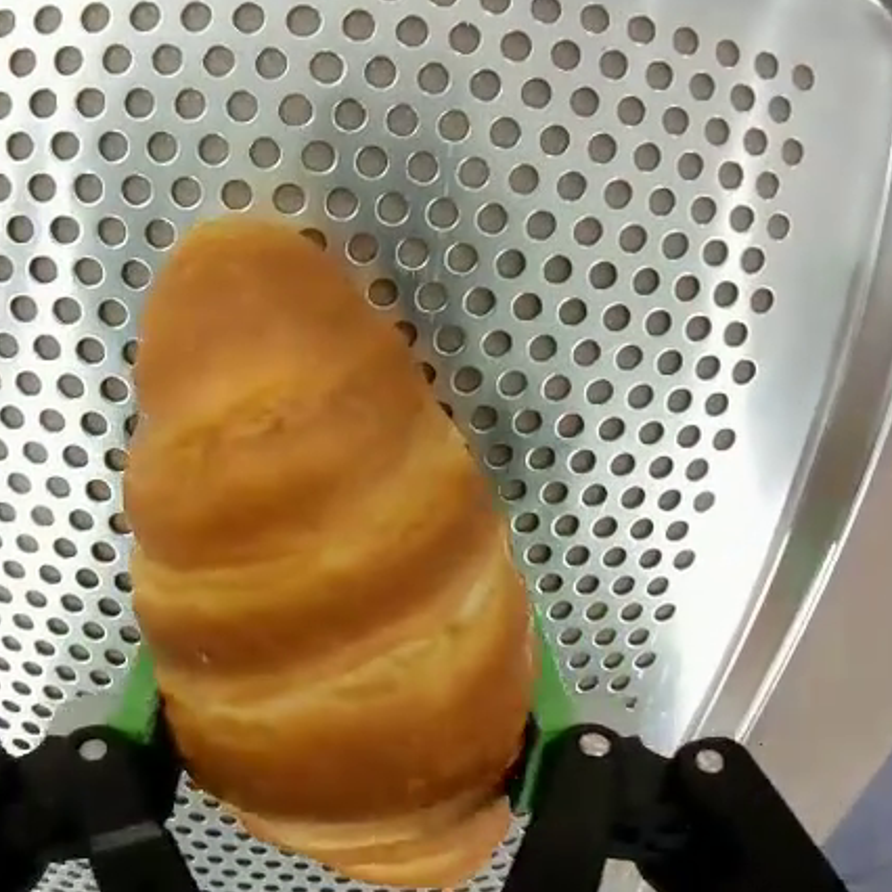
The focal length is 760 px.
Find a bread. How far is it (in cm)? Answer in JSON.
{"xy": [329, 593], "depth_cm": 9.2}
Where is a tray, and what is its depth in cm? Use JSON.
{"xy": [627, 153], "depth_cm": 11.2}
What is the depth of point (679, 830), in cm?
8.5
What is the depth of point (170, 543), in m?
0.095
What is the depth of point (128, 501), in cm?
10.0
